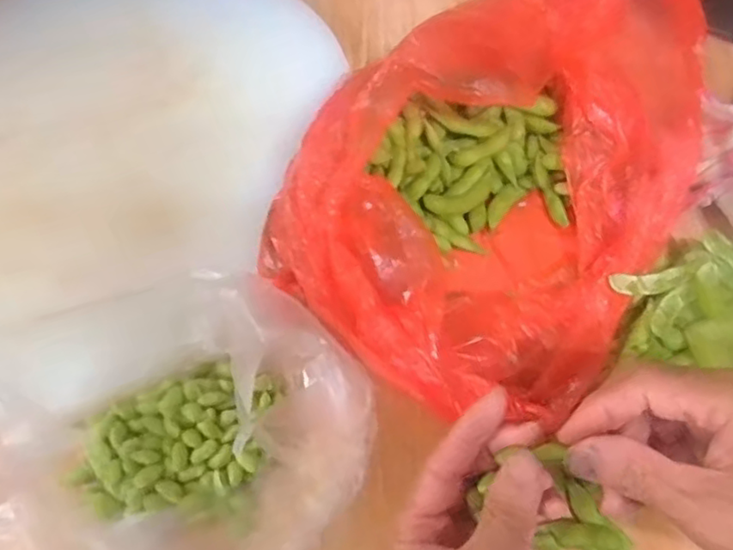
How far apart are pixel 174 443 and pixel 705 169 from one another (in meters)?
0.376

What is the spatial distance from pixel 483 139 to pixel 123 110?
286 millimetres

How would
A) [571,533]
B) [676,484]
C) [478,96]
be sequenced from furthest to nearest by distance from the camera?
[478,96] > [571,533] > [676,484]

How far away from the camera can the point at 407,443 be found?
1.319 feet

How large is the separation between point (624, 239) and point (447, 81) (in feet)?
0.490

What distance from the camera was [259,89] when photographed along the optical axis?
0.540m

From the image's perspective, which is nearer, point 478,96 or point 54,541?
point 54,541

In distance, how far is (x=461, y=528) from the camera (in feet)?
1.023

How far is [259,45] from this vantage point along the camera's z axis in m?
0.558

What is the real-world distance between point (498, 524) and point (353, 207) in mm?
192

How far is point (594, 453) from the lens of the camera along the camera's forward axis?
271 millimetres

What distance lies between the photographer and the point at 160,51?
564mm

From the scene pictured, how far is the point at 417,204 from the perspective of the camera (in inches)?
17.68

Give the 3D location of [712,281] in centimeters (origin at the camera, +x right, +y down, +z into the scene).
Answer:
(20.9, 0.4, 36.5)

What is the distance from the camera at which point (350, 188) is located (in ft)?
1.269

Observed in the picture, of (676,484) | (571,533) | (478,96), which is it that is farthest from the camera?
(478,96)

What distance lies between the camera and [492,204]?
45.8 centimetres

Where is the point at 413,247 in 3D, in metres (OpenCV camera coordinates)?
(0.031, -0.017, 0.395)

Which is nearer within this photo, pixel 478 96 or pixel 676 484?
pixel 676 484

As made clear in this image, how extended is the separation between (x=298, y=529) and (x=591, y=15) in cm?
31.1

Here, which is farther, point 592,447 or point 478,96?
point 478,96

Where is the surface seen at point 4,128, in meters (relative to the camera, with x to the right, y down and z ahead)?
(-0.266, -0.111, 0.537)

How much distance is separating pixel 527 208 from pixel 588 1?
0.558ft
